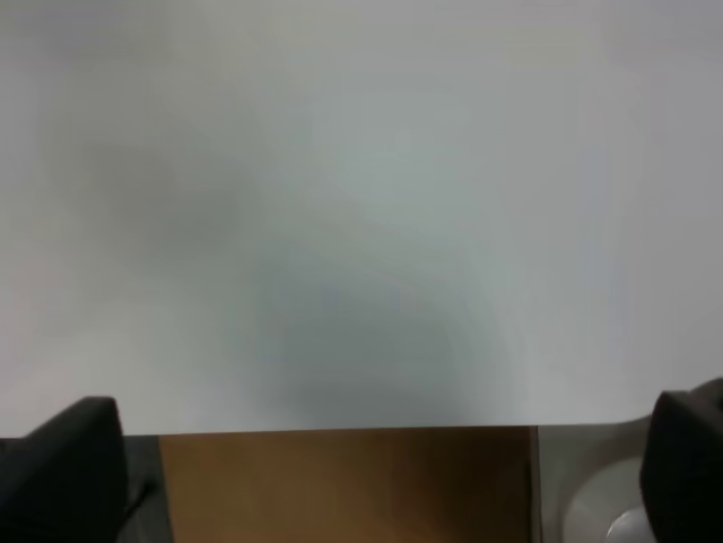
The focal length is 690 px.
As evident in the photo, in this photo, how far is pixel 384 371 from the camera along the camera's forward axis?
0.329 metres

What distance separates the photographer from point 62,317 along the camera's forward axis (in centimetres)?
34.0

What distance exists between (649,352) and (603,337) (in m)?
0.022

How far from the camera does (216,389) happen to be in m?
0.344

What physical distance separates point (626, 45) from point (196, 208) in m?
0.197

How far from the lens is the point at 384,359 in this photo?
327mm

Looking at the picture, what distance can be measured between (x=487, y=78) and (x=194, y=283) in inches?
6.37

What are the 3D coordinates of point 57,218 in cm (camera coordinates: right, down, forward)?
(-14.1, -2.3, 32.4)

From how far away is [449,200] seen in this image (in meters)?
0.305

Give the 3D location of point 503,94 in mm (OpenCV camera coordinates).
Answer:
(61, -73, 293)

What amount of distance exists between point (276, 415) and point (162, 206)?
11.7cm

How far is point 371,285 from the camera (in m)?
0.316

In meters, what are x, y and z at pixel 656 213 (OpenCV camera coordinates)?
(0.129, -0.024, 0.301)

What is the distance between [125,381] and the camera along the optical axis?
13.59 inches

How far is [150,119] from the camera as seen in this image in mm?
305

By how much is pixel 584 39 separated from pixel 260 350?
20.0 centimetres

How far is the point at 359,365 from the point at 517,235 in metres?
0.096

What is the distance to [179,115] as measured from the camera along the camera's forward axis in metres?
0.304
